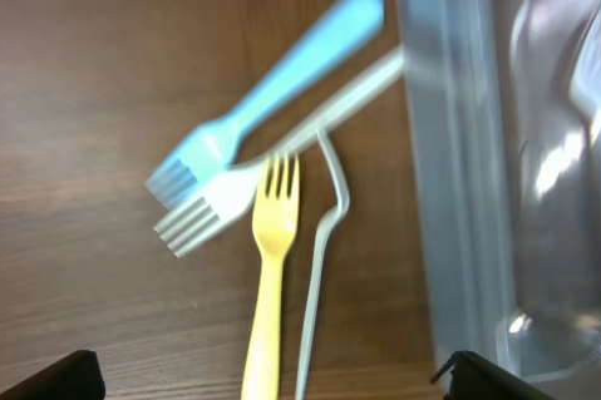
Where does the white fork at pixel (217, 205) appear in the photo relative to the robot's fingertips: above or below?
above
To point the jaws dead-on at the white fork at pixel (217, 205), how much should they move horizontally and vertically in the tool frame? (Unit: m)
0.033 m left, 0.020 m down
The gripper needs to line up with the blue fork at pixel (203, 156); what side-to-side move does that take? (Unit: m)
0.040 m left
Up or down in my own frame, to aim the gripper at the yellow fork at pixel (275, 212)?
down
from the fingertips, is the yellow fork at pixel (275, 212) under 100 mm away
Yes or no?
no
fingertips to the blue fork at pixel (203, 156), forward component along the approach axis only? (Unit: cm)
~15.4 cm
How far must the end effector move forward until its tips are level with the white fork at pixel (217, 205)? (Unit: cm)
~14.6 cm
